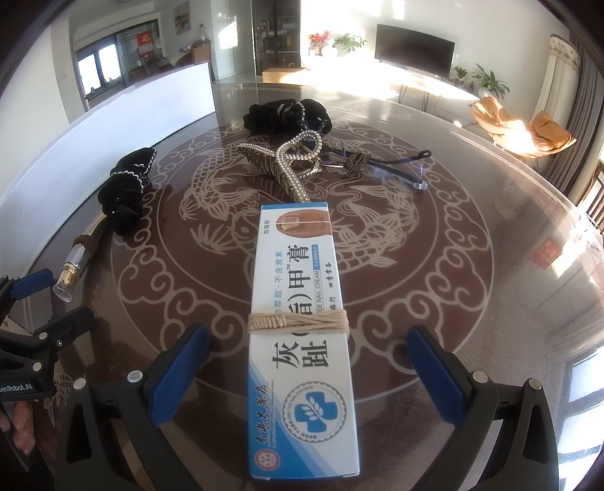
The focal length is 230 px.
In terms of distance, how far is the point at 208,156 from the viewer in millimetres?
226

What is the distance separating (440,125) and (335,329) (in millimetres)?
414

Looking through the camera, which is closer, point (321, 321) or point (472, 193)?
point (321, 321)

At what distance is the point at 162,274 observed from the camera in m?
0.14

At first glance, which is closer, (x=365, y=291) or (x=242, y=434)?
(x=242, y=434)

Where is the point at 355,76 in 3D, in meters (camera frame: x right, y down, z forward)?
(0.591, -2.145, 2.064)

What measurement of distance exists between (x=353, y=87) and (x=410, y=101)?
0.70 metres

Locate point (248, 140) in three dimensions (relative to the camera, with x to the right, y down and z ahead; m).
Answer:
(-0.067, -0.140, 0.243)

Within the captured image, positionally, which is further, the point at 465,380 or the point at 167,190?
the point at 167,190

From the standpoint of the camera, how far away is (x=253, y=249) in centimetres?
14.8

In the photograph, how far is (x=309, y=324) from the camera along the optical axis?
0.09 metres

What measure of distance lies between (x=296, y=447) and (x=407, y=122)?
410 millimetres

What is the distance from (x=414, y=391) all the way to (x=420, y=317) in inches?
1.68

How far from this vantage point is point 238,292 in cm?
12.9

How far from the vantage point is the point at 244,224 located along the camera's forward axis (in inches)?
6.33

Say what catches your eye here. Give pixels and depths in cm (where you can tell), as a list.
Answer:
- round brown table (471, 264): 13.9 cm
- beige hair tie (298, 321)

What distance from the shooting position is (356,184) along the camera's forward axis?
0.618ft

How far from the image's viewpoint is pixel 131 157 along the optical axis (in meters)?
0.17
